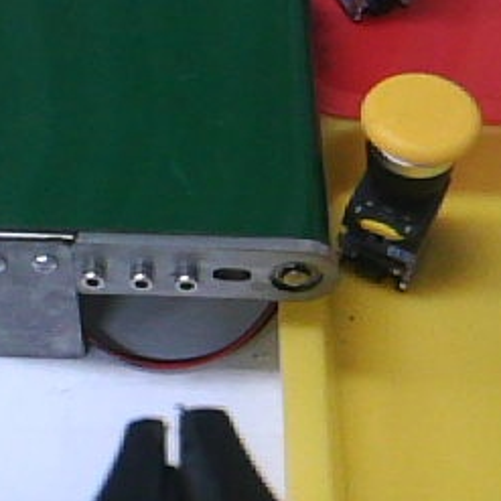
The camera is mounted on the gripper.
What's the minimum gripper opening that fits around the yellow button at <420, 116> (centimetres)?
3.7 centimetres.
